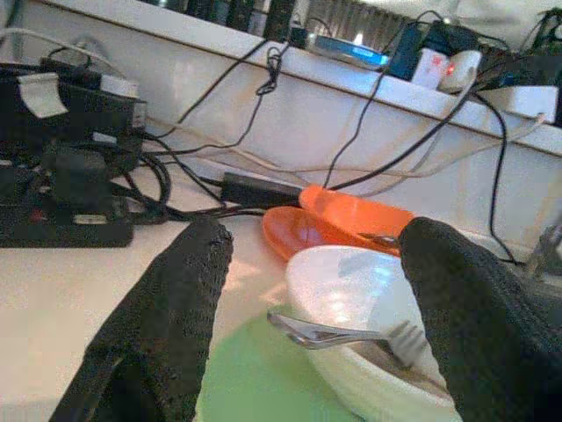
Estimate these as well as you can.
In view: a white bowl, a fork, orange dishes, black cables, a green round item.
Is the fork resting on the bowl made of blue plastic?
No, it's silver-coloured metal.
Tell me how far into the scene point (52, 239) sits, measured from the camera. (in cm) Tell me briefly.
Point (52, 239) sits about 30.1 centimeters away.
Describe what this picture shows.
Two dark gripper fingers reach toward a white bowl with a fork in it, next to a green round item and orange dishes on a pale table, with black equipment and cables behind.
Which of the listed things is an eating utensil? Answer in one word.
Fork
